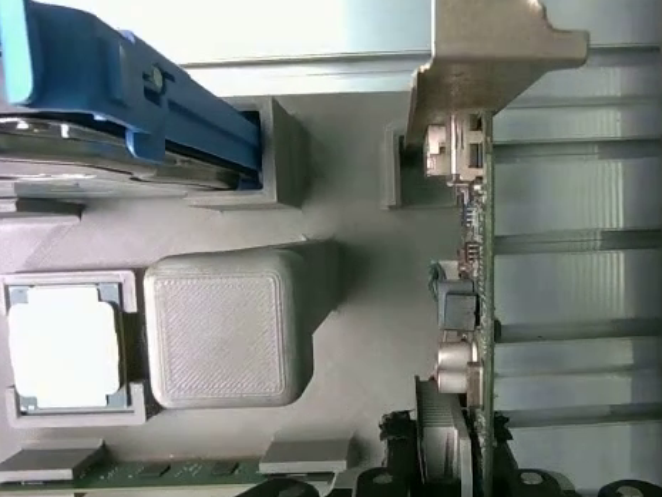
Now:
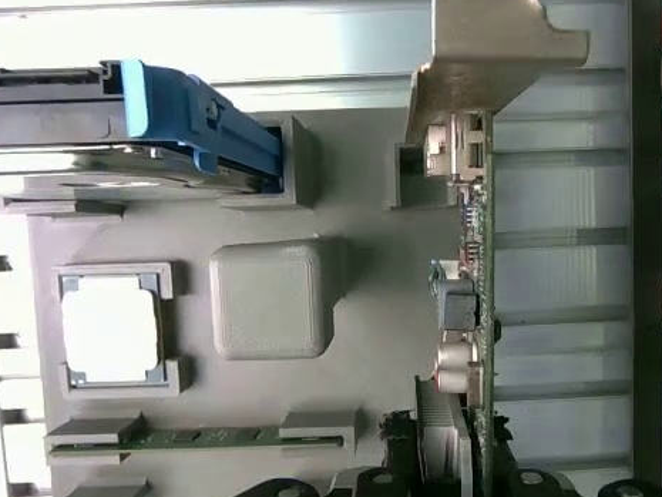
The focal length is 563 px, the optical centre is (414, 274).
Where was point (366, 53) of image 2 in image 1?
[361, 29]
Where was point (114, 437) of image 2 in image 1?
[68, 473]
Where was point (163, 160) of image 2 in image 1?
[84, 142]
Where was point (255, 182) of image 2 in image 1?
[229, 177]
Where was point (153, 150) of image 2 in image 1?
[64, 127]
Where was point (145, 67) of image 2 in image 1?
[30, 4]
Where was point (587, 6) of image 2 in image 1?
out of view
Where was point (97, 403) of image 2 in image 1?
[51, 432]
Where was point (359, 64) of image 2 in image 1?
[353, 42]
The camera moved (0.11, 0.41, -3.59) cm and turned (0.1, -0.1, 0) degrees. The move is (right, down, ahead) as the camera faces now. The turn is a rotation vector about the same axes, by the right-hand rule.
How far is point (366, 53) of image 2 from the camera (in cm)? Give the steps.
Same point in image 1: (361, 29)
Lens distortion: small
Corrected for the turn = (361, 29) rotated by (-0.1, 0.1, 0) degrees = (362, 30)
Parallax in y = 30 - 53 = -23 px
Pixels from centre = 30 - 274 = -244 px
Depth = (focal length * move down - pixels from centre * move ahead) / parallax = (563 * 0.41 - (-244) * (-3.59)) / (-23) = (230.83 - 875.96) / (-23) = -645.13 / (-23) = 28.0 cm
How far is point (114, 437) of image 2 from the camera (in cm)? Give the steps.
Same point in image 1: (68, 473)
Lens distortion: small
Corrected for the turn = (68, 473) rotated by (-0.1, 0.1, 0) degrees = (69, 474)
Parallax in x = 69 - 114 = -45 px
Pixels from centre = 69 - 414 = -345 px
Depth = (focal length * move right - pixels from centre * move ahead) / parallax = (563 * 0.11 - (-345) * (-3.59)) / (-45) = (61.93 - 1238.55) / (-45) = -1176.62 / (-45) = 26.1 cm
